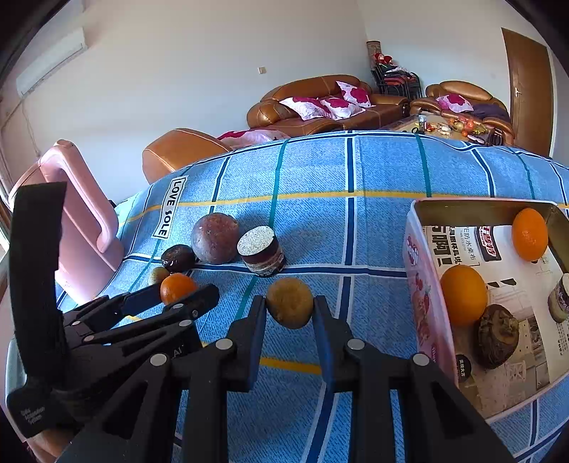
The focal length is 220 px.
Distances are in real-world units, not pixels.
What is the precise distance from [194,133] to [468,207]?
3.821 feet

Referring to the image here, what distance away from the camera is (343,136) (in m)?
0.228

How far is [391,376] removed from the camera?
5.7cm

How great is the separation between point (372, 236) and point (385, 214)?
2.6 centimetres

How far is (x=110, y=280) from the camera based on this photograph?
0.808ft

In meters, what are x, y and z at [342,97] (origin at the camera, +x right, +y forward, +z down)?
(0.711, 2.321, -1.687)

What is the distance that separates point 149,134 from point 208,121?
62.4 centimetres

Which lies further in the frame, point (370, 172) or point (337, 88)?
point (337, 88)

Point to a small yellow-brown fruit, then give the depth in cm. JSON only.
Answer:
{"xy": [290, 302], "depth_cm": 10.8}

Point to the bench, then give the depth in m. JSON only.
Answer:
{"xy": [374, 171], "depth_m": 0.200}

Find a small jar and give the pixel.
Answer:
(561,298)

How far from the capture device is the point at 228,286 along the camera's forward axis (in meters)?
0.184

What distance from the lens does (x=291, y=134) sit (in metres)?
1.711

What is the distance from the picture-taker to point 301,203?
218 millimetres

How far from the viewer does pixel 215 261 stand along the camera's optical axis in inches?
7.50

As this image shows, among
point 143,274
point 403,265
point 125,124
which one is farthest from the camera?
point 125,124

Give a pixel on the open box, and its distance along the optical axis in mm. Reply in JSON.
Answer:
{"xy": [424, 285], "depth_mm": 105}

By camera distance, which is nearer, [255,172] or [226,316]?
[226,316]

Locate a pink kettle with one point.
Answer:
[85,221]

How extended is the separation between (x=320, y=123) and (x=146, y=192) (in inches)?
68.75

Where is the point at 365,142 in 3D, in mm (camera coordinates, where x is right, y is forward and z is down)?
(87, 213, -98)

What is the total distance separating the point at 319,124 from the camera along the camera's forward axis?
1726mm

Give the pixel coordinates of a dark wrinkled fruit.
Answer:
(498,336)
